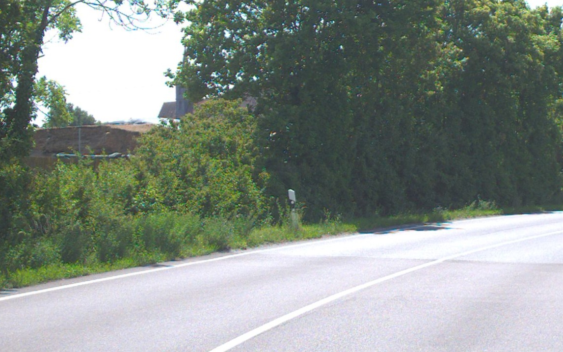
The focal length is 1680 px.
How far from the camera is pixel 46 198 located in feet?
91.8

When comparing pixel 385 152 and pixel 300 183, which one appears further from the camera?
pixel 385 152

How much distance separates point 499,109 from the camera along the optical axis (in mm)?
52536

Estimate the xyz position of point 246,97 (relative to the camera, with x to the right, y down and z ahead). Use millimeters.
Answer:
(-859, -1920, 41738)

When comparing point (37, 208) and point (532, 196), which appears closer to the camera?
point (37, 208)

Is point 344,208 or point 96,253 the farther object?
point 344,208

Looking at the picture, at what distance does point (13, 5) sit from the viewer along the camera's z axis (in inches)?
975

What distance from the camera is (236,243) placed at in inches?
1153

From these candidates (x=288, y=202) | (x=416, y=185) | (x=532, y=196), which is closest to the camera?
(x=288, y=202)

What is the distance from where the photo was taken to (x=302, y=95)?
42981 millimetres

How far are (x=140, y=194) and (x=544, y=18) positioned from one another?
79.2 ft

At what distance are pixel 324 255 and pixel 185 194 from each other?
5.57m

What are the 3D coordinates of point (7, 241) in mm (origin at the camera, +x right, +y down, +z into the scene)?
(-4034, 951, 24906)

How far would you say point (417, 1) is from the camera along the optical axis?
4209 cm

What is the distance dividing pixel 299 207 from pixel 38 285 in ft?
59.0

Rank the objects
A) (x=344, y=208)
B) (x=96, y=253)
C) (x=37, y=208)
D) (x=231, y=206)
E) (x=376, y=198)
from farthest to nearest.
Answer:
(x=376, y=198) → (x=344, y=208) → (x=231, y=206) → (x=37, y=208) → (x=96, y=253)

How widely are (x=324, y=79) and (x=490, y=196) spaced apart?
11991 millimetres

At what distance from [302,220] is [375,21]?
316 inches

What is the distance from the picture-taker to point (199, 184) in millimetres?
34007

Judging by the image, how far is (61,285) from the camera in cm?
2080

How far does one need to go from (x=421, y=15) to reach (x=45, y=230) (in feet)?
58.0

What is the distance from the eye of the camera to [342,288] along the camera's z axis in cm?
2109

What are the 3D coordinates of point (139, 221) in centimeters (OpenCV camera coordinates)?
(-256, 81, 3054)
